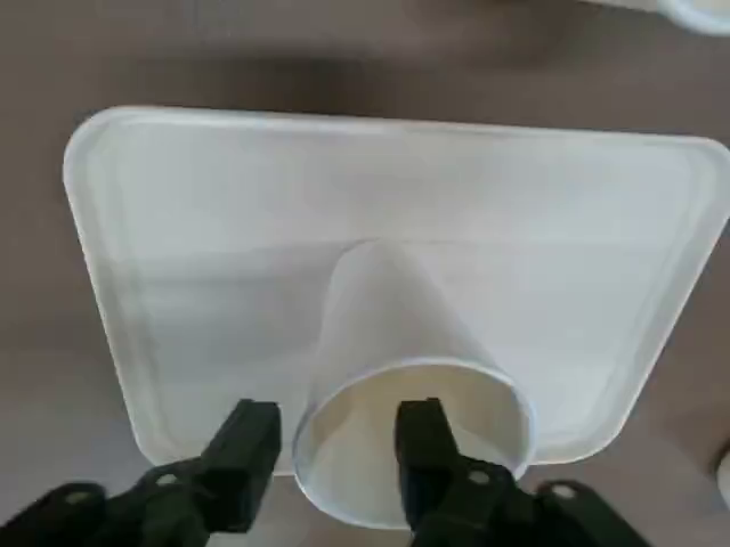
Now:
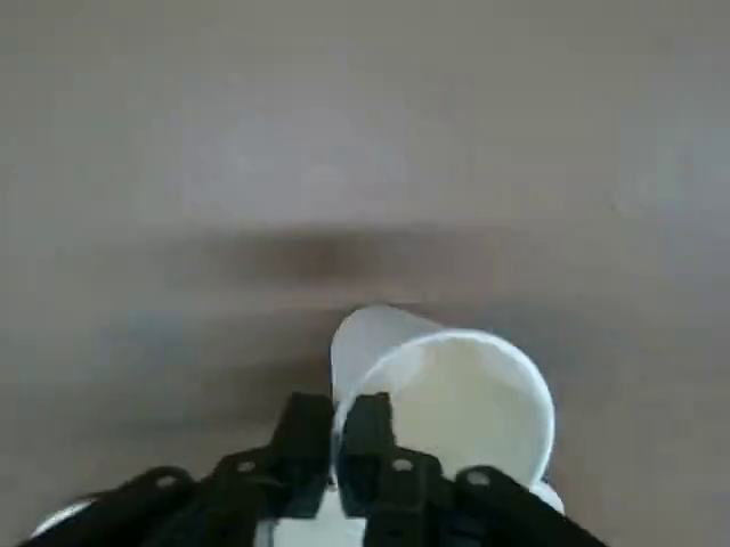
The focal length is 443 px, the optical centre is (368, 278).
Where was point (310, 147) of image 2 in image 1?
out of view
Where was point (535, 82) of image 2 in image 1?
out of view
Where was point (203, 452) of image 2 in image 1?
[289, 52]
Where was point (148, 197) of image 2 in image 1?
out of view
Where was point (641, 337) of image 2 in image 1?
out of view
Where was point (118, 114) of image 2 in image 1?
out of view
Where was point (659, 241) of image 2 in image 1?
out of view
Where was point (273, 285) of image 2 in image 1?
out of view
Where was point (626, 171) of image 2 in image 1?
out of view
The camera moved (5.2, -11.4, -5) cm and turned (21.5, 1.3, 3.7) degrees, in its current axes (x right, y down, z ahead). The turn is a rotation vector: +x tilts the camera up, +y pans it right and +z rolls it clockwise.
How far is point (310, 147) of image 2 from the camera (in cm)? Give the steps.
In image 1: out of view, so can't triangulate
Depth: about 22.9 cm
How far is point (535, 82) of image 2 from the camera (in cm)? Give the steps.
In image 1: out of view, so can't triangulate
Depth: about 24.1 cm
